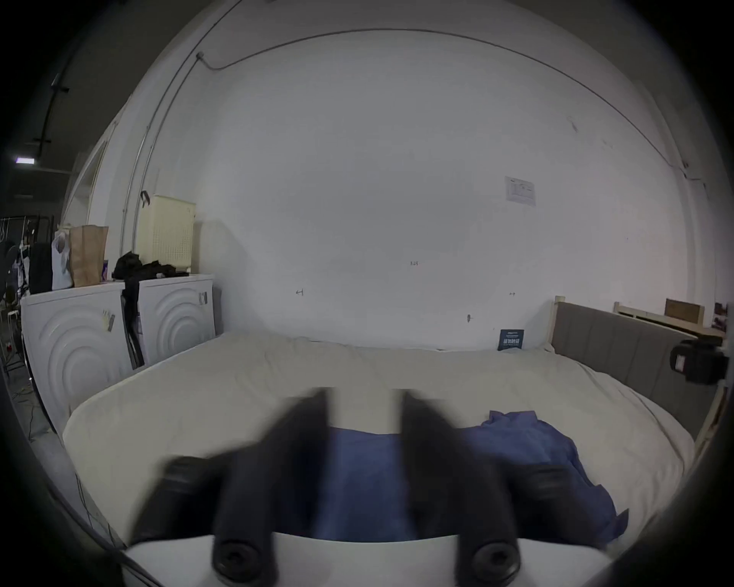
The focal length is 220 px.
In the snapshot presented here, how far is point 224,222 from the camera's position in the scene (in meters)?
1.248

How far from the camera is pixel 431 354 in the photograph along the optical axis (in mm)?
1040

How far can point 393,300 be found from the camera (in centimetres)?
116.8

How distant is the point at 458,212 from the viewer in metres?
1.082

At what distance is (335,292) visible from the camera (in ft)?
3.942

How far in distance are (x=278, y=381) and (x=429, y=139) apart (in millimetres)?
1433

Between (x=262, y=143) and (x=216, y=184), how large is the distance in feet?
1.527

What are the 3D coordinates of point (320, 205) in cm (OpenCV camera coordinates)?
(-26.4, -51.2, 116.0)

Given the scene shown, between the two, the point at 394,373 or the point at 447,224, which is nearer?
the point at 394,373

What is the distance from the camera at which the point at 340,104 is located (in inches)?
41.92

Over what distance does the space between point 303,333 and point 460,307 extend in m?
0.911

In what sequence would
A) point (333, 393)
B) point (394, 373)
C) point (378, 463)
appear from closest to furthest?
point (378, 463), point (333, 393), point (394, 373)

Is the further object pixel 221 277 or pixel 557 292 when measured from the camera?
pixel 221 277

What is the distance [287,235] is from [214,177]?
867mm

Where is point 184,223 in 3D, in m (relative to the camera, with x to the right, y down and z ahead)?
(-1.194, -0.467, 1.045)

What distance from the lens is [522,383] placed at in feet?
2.187

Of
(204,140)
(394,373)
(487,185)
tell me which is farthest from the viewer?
(204,140)

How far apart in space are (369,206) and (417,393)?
95.1 centimetres

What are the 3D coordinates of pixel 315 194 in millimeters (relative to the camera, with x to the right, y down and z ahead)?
(-299, -580, 1157)

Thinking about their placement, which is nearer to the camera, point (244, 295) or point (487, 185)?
point (487, 185)

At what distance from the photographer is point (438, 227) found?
1103 millimetres

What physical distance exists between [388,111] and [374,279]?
107.4 cm

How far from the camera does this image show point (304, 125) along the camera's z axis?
3.641 ft
